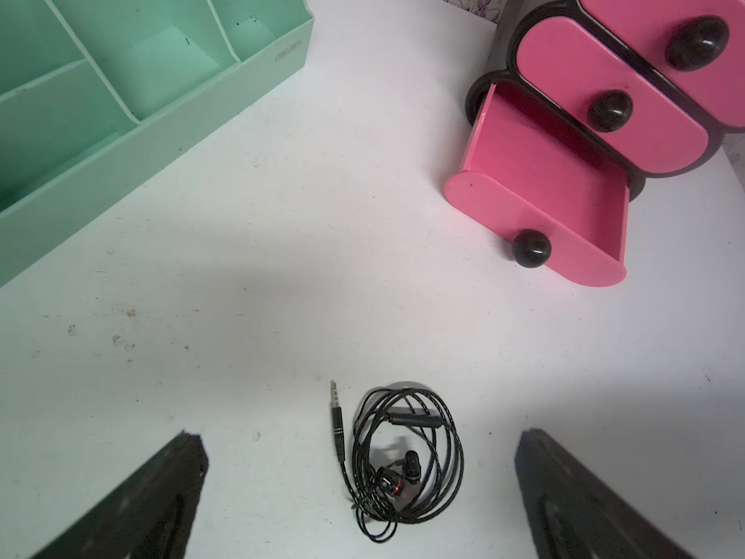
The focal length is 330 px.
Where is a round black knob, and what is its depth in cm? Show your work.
Position in the image: (699, 41)
Endpoints: (683, 26), (712, 61)
Apparent size = sqrt((712 - 683)^2 + (61 - 26)^2) = 45 px
Physical size: about 2.9 cm
Distance from the camera = focal length * physical size / apparent size = 330 * 2.9 / 45 = 21.3 cm
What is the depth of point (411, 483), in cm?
20.1
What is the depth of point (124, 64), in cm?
21.1
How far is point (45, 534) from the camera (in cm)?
15.0
